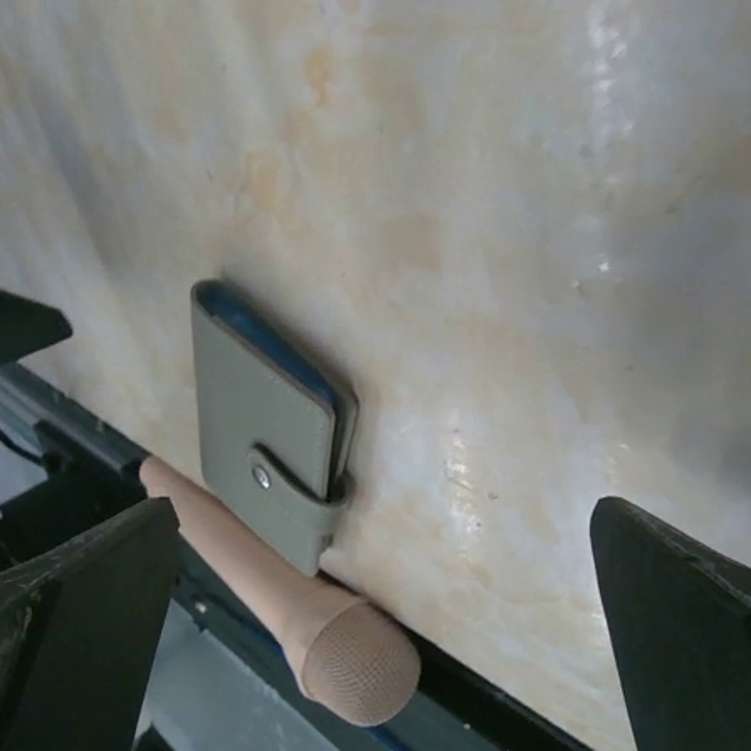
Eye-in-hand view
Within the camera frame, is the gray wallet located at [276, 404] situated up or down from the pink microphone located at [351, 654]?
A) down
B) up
B
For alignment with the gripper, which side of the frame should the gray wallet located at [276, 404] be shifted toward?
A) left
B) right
B
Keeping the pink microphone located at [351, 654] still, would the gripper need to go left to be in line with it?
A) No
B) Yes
B
